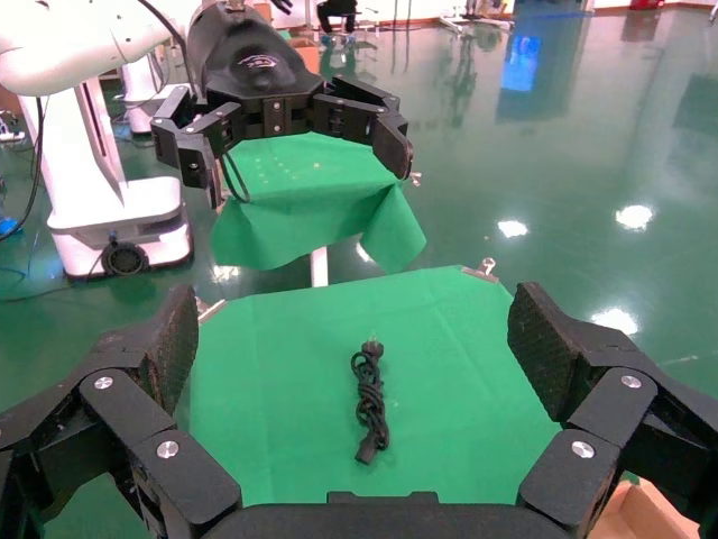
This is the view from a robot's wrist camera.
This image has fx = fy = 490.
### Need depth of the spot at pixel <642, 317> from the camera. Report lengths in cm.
About 146.2 cm from the camera.

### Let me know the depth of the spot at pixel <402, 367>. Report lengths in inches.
I'd say 27.7 in.

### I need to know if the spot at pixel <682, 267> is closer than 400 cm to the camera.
Yes.

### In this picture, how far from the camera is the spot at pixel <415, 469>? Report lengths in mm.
Close to 580 mm.

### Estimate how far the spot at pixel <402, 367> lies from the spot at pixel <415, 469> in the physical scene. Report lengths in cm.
Estimated: 15.8 cm.

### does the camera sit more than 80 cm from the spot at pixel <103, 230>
Yes.

